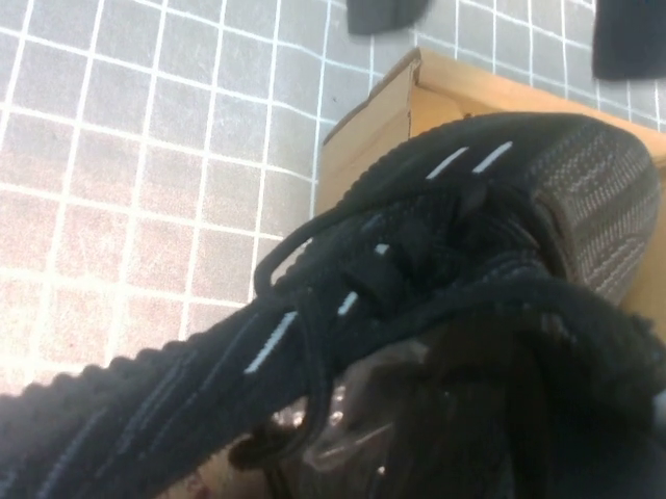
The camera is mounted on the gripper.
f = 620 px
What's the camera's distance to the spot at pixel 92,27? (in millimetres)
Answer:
The estimated depth of the spot at pixel 92,27 from the camera is 401 mm.
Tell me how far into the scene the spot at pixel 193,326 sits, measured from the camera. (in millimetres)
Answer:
The depth of the spot at pixel 193,326 is 385 mm.
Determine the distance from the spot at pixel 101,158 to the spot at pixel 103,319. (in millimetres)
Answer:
The distance from the spot at pixel 101,158 to the spot at pixel 103,319 is 99 mm.
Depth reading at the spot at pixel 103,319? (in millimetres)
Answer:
The range from the camera to the spot at pixel 103,319 is 365 mm.
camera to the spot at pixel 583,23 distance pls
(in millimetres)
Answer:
Measured from the camera, the spot at pixel 583,23 is 604 mm away.
